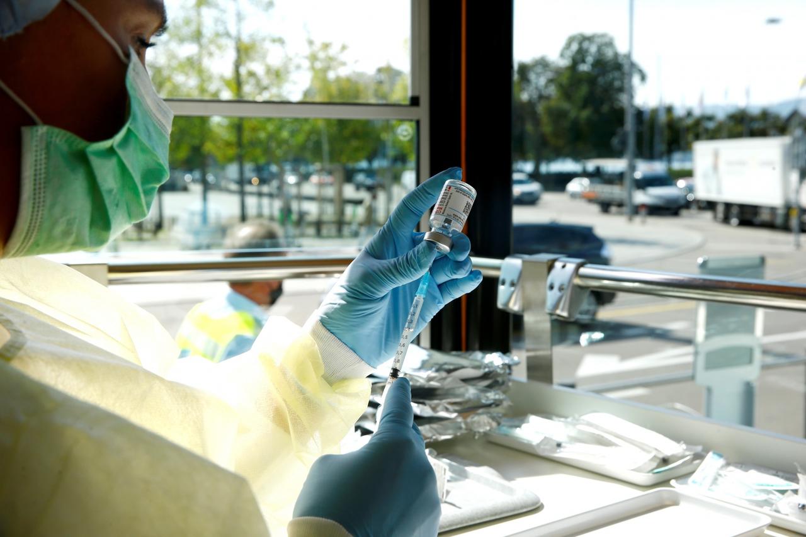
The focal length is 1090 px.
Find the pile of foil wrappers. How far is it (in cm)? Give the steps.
Position in the image: (449, 392)
Edge pixels: (370, 403), (509, 384)
Apparent span = sqrt((509 - 370)^2 + (403 - 384)^2) = 140 px
Physical span ≈ 13.4 cm
Distance = focal length * physical span / apparent span = 1090 * 13.4 / 140 = 104.3 cm
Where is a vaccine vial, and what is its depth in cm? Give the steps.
Position in the image: (449, 214)
Edge pixels: (437, 248), (463, 183)
Apparent span = sqrt((463 - 437)^2 + (248 - 183)^2) = 70 px
Physical span ≈ 5.3 cm
Distance = focal length * physical span / apparent span = 1090 * 5.3 / 70 = 82.5 cm
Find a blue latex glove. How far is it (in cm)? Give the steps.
Position in the image: (397, 279)
Edge pixels: (347, 345), (460, 168)
Apparent span = sqrt((460 - 347)^2 + (345 - 168)^2) = 210 px
Physical span ≈ 16.4 cm
Distance = focal length * physical span / apparent span = 1090 * 16.4 / 210 = 85.1 cm
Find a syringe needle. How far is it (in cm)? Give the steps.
Position in the image: (405, 339)
Edge pixels: (377, 421), (427, 272)
Apparent span = sqrt((427 - 377)^2 + (421 - 272)^2) = 157 px
Physical span ≈ 12.1 cm
Distance = focal length * physical span / apparent span = 1090 * 12.1 / 157 = 84.0 cm
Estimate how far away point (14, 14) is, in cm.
62.5
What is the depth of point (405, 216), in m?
0.853
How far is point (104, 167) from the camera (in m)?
0.684
